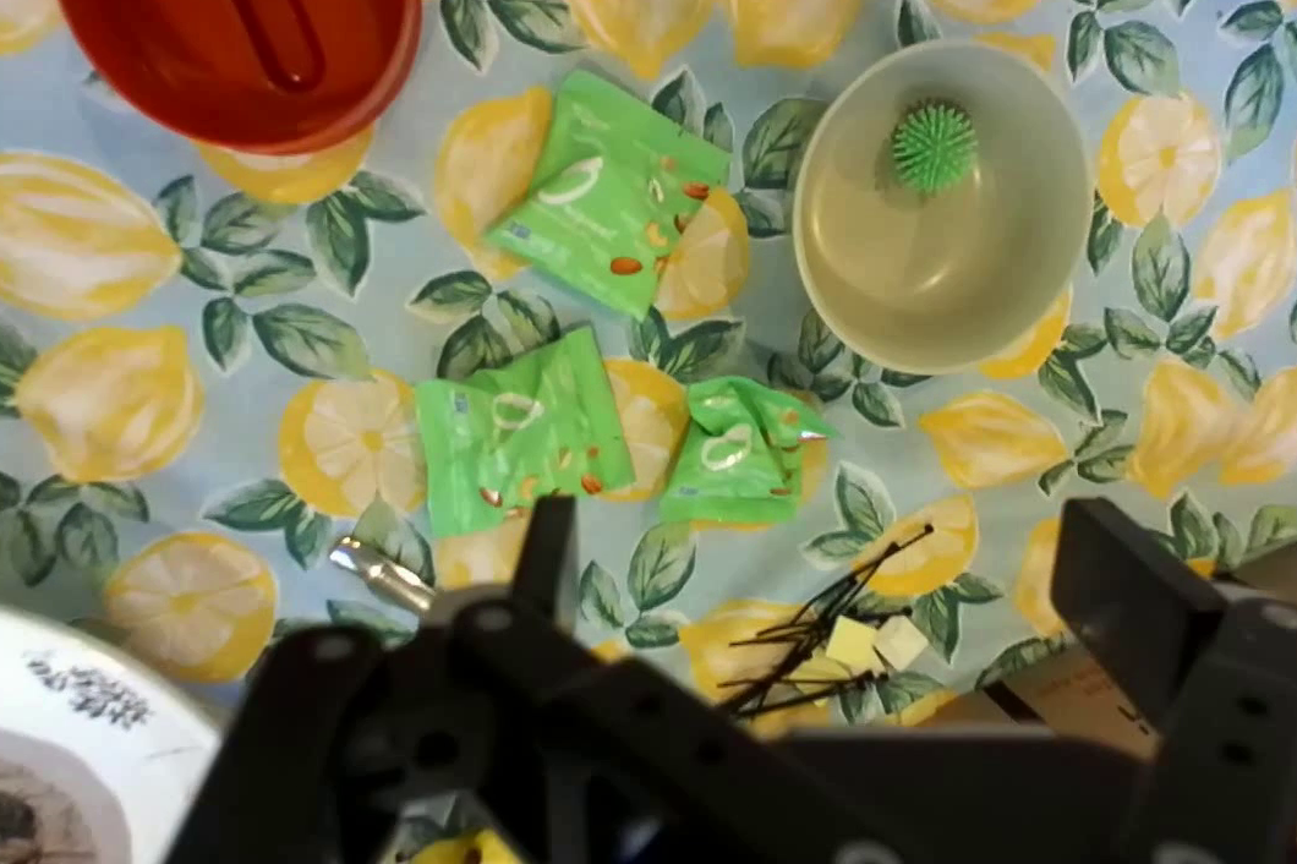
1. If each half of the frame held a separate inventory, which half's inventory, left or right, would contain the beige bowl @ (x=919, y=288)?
right
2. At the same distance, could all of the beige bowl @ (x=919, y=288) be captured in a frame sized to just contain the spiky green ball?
no
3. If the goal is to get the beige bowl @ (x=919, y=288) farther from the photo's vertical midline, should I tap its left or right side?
left
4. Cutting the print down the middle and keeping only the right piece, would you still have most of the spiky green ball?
yes
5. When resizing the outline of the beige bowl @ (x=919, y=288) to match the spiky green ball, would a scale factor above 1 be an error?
yes
